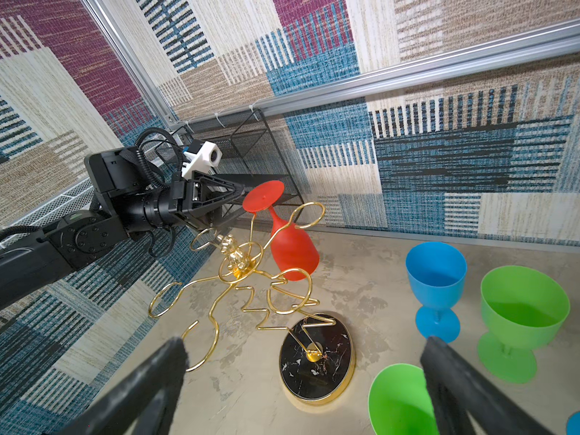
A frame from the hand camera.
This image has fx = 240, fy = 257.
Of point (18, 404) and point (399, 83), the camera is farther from point (18, 404).
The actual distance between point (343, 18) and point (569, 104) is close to 38.3 cm.
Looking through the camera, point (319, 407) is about 43.8 cm away.
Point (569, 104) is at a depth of 35.2 cm.
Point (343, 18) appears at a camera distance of 42.1 cm.
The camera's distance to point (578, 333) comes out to 36.3 cm.
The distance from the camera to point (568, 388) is 32.9 cm.
